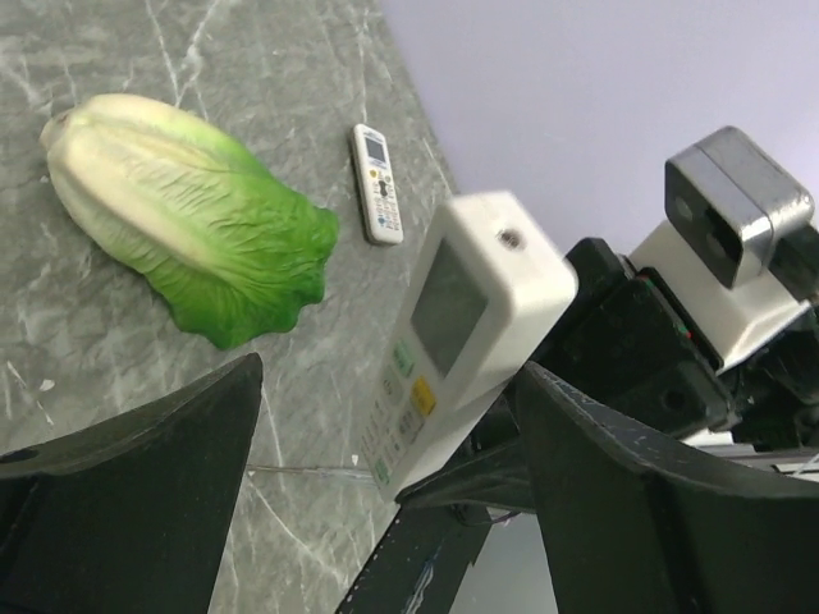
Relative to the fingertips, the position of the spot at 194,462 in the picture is lower.
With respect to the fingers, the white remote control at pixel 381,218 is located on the left.
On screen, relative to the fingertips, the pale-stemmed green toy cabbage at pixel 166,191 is higher.
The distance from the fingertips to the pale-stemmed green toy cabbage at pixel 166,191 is 7.5 inches.
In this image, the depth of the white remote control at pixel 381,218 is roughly 20.6 inches.
